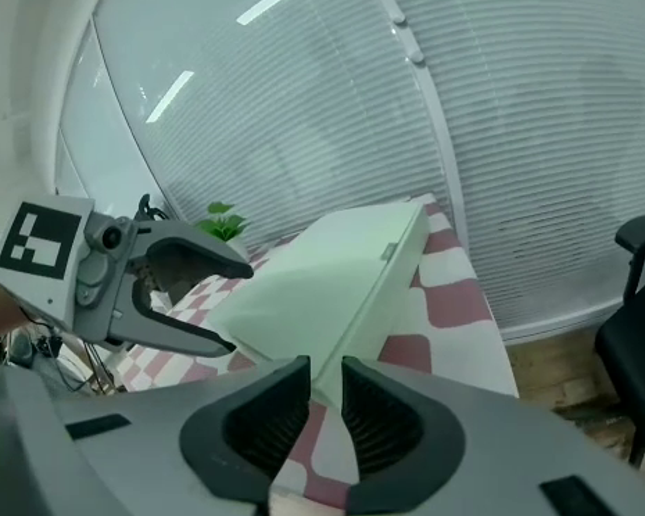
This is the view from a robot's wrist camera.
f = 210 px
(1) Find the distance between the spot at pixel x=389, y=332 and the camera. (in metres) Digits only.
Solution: 0.211
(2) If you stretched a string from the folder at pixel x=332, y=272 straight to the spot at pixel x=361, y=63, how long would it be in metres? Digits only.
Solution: 0.541
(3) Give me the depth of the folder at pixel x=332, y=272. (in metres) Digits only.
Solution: 0.240
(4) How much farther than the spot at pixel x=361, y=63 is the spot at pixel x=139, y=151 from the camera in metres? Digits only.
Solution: 0.306
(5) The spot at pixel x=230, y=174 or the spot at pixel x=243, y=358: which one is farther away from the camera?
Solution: spot at pixel x=230, y=174
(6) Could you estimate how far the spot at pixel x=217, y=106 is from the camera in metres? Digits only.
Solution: 0.556
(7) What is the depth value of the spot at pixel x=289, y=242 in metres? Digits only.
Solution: 0.641
